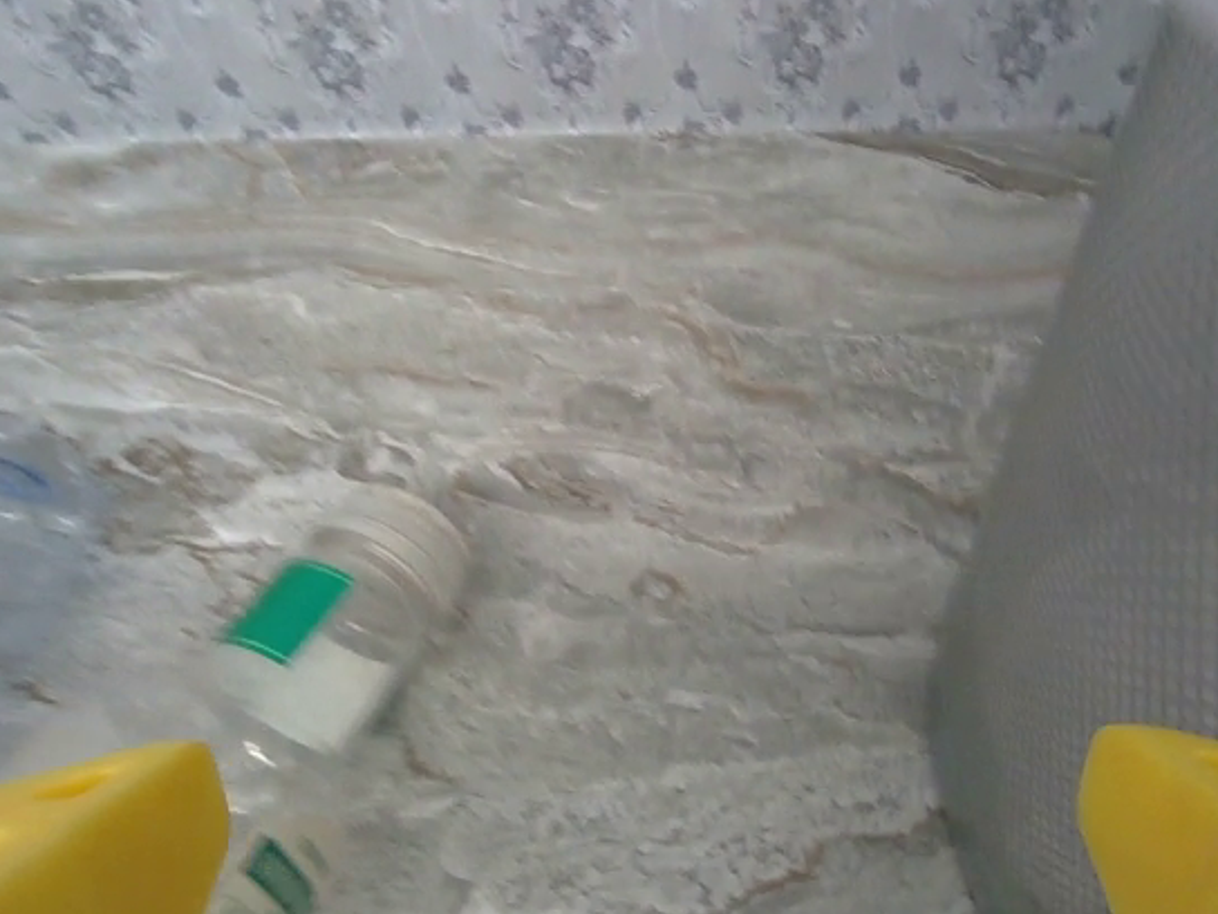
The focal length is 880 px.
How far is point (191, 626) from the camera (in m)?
0.251
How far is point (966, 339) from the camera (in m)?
0.335
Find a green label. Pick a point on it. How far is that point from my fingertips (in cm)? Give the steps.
Where the fingertips would meet: pixel (653, 775), depth ≈ 9.3 cm
Green label: pixel (294, 605), depth ≈ 20.2 cm
Ahead = object depth − fingertip depth = 20.2 − 9.3 = 10.9 cm
Right of the fingertips ≈ -8.2 cm
Down from the fingertips ≈ 0.2 cm
Distance = √(ahead² + right² + down²) = √(10.9² + (-8.2)² + 0.2²) = 13.6 cm
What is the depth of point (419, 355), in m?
0.328
